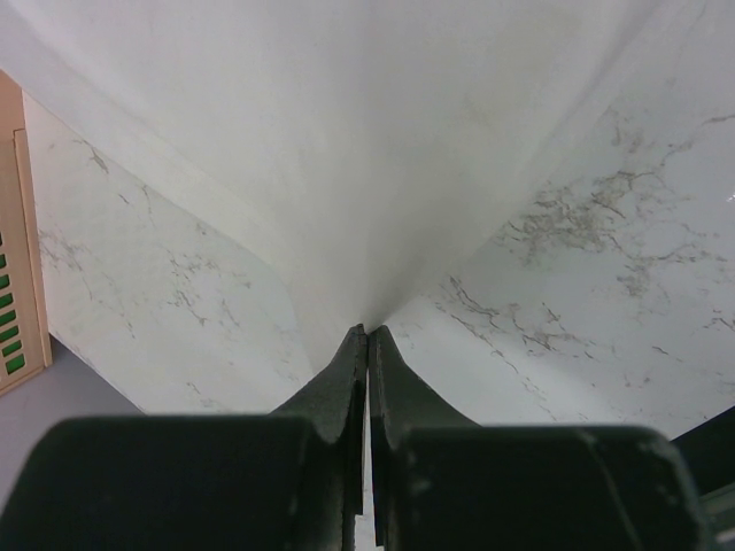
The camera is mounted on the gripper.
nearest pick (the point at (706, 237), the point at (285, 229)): The point at (706, 237).
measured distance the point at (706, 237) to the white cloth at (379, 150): 99 millimetres.
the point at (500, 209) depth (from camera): 143 millimetres.
